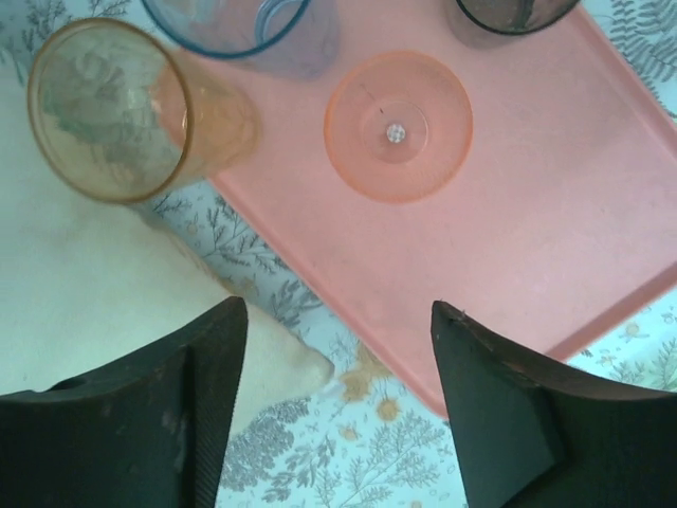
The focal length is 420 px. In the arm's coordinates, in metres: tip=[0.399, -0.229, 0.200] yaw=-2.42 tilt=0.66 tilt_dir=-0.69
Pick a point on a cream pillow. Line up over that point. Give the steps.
Cream pillow: pixel (97, 283)
Going straight down, the gripper lands at: (370, 226)
Offset right in the picture: about -0.154 m
Offset up in the picture: about -0.018 m
Picture right, in the arm's axes = (cos(yaw), sin(yaw)) = (cos(-2.42), sin(-2.42)) = (-0.751, -0.661)
Picture up, in the arm's axes = (-sin(yaw), cos(yaw)) = (0.661, -0.751)
Move = offset right * picture right + offset up * picture up = -0.154 * (-0.751, -0.661) + (-0.018) * (0.661, -0.751) = (0.104, 0.115) m
Target = tip + move = (0.399, -0.229) + (0.104, 0.115) = (0.503, -0.114) m
Length of the move = sqrt(0.104^2 + 0.115^2) = 0.155 m
Already lined up (within 0.02 m)? 0.155 >= 0.02, so no
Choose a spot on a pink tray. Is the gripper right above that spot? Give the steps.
Pink tray: pixel (548, 238)
Going straight down, the gripper lands at: (370, 226)
Offset right in the picture: about 0.136 m
Offset up in the picture: about -0.008 m
Picture right, in the arm's axes = (cos(yaw), sin(yaw)) = (cos(-2.42), sin(-2.42)) = (-0.751, -0.661)
Picture up, in the arm's axes = (-sin(yaw), cos(yaw)) = (0.661, -0.751)
Move = offset right * picture right + offset up * picture up = 0.136 * (-0.751, -0.661) + (-0.008) * (0.661, -0.751) = (-0.107, -0.084) m
Target = tip + move = (0.399, -0.229) + (-0.107, -0.084) = (0.292, -0.313) m
Length of the move = sqrt((-0.107)^2 + (-0.084)^2) = 0.136 m
Lined up (within 0.02 m)? 0.136 >= 0.02, so no
